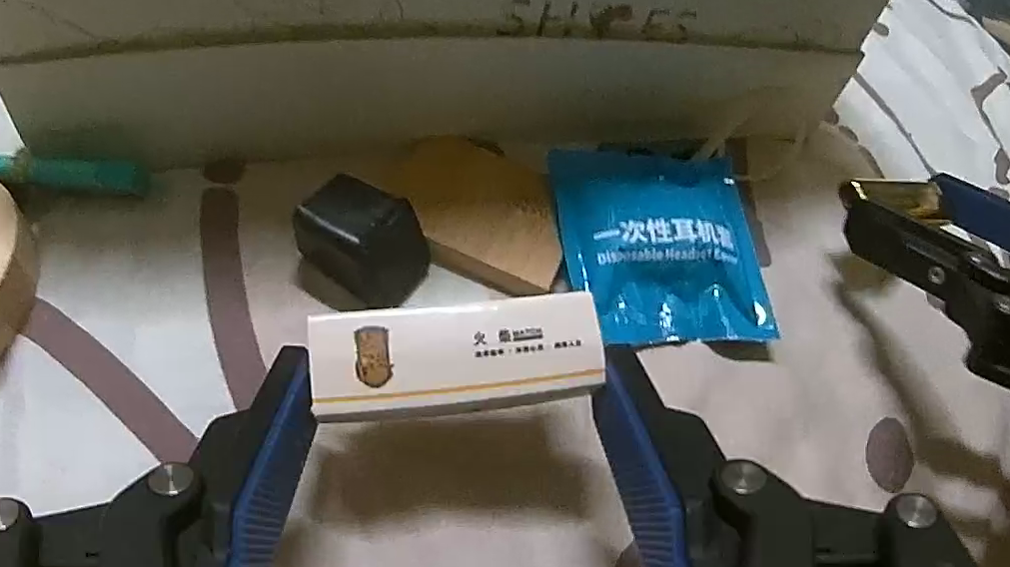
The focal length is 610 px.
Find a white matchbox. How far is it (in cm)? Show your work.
Pixel: (455, 363)
Endpoints: (309, 372), (603, 344)
Span in the image = √((603 − 309)² + (372 − 344)²) = 295 px
True span ≈ 5.4 cm
Depth = focal length × true span / span in the image = 610 × 5.4 / 295 = 11.2 cm
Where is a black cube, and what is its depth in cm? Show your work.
Pixel: (363, 239)
Endpoints: (311, 193), (420, 285)
Span in the image = √((420 − 311)² + (285 − 193)²) = 143 px
True span ≈ 3.8 cm
Depth = focal length × true span / span in the image = 610 × 3.8 / 143 = 16.2 cm
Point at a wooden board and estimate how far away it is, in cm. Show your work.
Pixel: (488, 209)
Endpoints: (387, 172), (561, 249)
Span in the image = √((561 − 387)² + (249 − 172)²) = 190 px
True span ≈ 5.6 cm
Depth = focal length × true span / span in the image = 610 × 5.6 / 190 = 18.0 cm
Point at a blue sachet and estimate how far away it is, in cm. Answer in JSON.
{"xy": [657, 254], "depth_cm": 16.4}
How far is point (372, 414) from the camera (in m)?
0.10
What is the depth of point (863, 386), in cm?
15.6
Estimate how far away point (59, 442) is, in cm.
11.8
